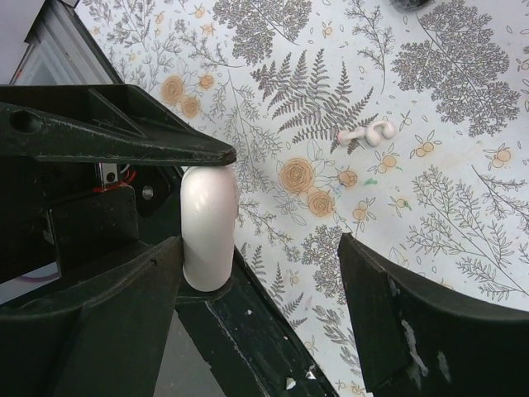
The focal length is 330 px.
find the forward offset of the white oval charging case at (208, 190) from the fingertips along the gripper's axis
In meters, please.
0.012 m
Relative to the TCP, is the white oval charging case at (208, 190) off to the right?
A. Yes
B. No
B
